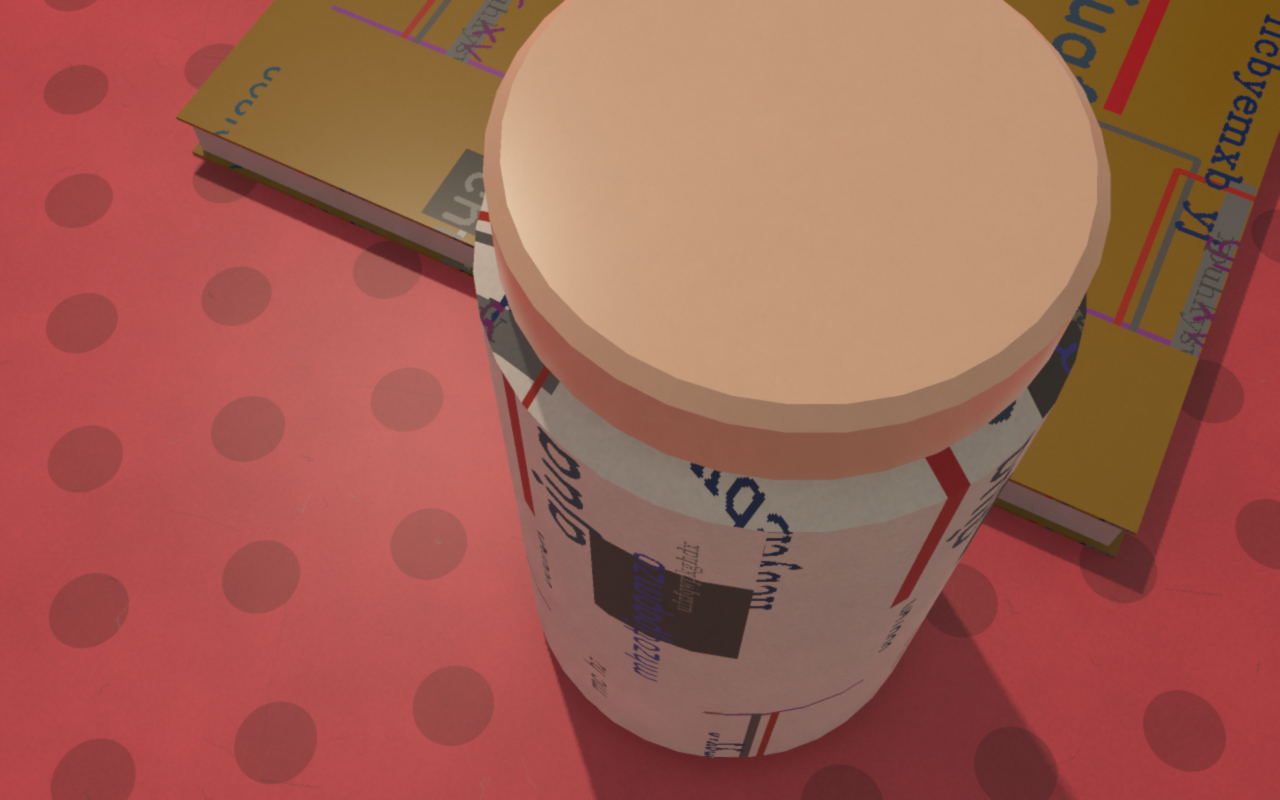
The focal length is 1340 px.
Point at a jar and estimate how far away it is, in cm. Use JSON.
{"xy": [773, 334], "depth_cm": 13.0}
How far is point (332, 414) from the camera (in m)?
0.27
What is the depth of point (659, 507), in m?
0.14
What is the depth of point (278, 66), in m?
0.30
